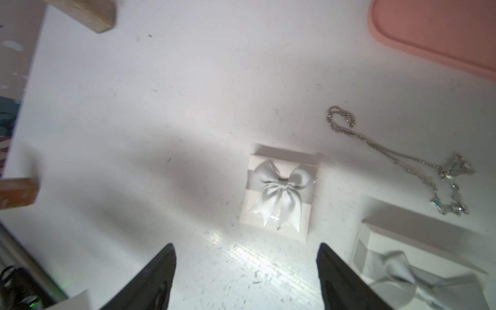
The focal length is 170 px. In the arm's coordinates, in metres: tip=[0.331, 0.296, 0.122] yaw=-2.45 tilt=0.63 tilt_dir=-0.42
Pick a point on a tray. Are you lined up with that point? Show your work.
Tray: pixel (442, 35)
Going straight down, the gripper lands at: (274, 213)
Offset right in the image ≈ 0.155 m
Offset up in the image ≈ 0.159 m
Image right, in the arm's axes = (cos(yaw), sin(yaw)) = (cos(-2.45), sin(-2.45)) = (-0.770, -0.638)
Image up, in the arm's axes = (-sin(yaw), cos(yaw)) = (0.638, -0.770)
Move = offset right * image right + offset up * image up = 0.155 * (-0.770, -0.638) + 0.159 * (0.638, -0.770) = (-0.018, -0.221) m
Goal = tip + move = (0.331, 0.296) + (-0.018, -0.221) = (0.313, 0.075) m
Length of the move = sqrt((-0.018)^2 + (-0.221)^2) = 0.222 m
Lined up (within 0.02 m)? 0.222 >= 0.02, so no
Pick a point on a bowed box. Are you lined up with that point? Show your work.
Bowed box: pixel (279, 195)
Going straight down, the gripper lands at: (274, 213)
Offset right in the image ≈ 0.005 m
Offset up in the image ≈ 0.018 m
Image right, in the arm's axes = (cos(yaw), sin(yaw)) = (cos(-2.45), sin(-2.45)) = (-0.770, -0.638)
Image up, in the arm's axes = (-sin(yaw), cos(yaw)) = (0.638, -0.770)
Move = offset right * image right + offset up * image up = 0.005 * (-0.770, -0.638) + 0.018 * (0.638, -0.770) = (0.008, -0.017) m
Goal = tip + move = (0.331, 0.296) + (0.008, -0.017) = (0.339, 0.279) m
Length of the move = sqrt(0.008^2 + (-0.017)^2) = 0.019 m
Lined up (within 0.02 m)? 0.019 < 0.02, so yes
